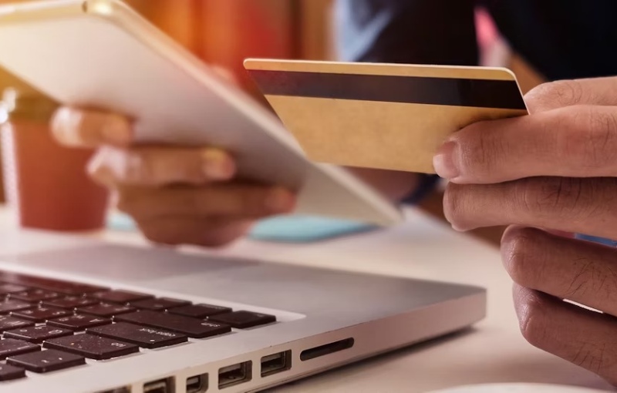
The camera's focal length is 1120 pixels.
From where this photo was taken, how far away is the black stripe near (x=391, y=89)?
approx. 12.9 inches
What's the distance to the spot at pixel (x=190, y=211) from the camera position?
approx. 25.0 inches
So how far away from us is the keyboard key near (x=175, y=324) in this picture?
approx. 13.7 inches
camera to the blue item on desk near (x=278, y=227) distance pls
approx. 29.0 inches
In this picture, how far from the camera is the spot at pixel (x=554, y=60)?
approx. 30.2 inches
